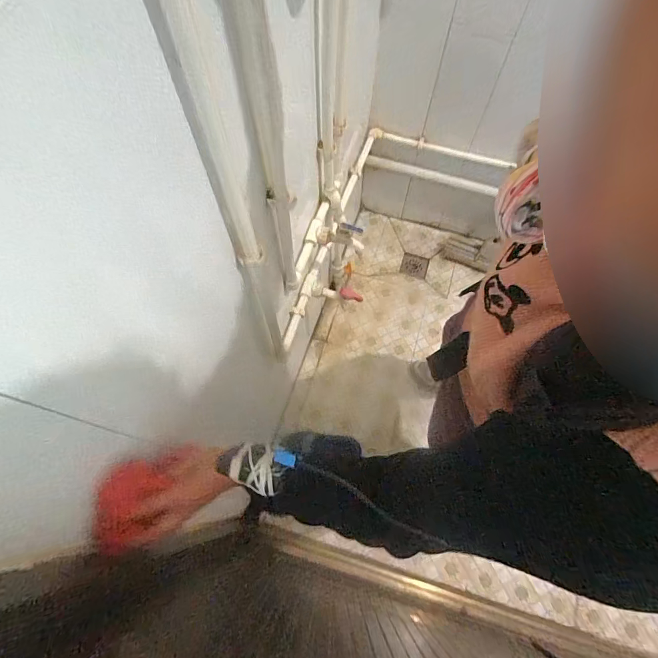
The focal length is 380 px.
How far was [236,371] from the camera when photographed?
1.259 metres

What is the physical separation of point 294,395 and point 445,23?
1.209 metres

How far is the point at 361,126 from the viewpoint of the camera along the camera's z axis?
1294mm

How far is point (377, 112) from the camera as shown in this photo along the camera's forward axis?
131.3 cm

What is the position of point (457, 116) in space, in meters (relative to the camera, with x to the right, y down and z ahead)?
(0.393, -0.646, 1.206)

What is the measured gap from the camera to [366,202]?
63.36 inches

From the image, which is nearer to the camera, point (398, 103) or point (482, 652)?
point (482, 652)

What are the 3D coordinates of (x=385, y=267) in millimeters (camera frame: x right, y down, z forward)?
(231, -248, 1583)

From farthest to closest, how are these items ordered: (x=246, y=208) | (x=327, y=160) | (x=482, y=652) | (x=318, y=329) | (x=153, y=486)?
(x=318, y=329) → (x=327, y=160) → (x=482, y=652) → (x=246, y=208) → (x=153, y=486)

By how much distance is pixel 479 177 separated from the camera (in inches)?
55.89

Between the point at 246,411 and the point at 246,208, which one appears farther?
the point at 246,411

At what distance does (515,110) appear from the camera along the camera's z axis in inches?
47.58

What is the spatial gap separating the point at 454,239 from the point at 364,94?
0.647 meters

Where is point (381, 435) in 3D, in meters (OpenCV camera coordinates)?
(0.172, 0.353, 1.240)

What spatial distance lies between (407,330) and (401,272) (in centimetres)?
27.7

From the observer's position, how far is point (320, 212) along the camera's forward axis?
926 mm

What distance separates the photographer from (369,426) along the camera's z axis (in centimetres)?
125.1

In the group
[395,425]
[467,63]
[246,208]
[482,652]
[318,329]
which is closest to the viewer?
[246,208]

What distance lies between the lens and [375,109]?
1.295 metres

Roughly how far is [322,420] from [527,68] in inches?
46.78

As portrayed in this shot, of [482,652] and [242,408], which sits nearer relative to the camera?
[482,652]

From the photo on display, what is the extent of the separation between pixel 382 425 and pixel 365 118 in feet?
3.303

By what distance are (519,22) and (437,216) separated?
2.426 ft
